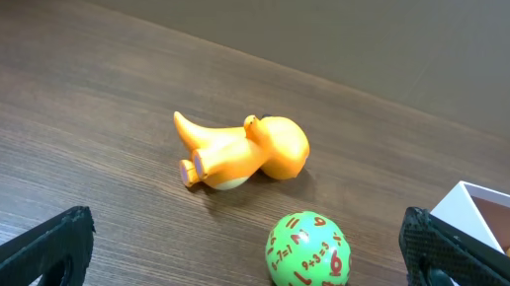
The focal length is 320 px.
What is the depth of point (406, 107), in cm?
63.3
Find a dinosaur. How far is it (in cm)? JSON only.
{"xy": [243, 153], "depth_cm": 29.9}
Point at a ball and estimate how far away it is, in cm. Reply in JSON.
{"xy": [305, 249], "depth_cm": 22.6}
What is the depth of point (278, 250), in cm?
23.9
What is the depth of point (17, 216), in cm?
24.6
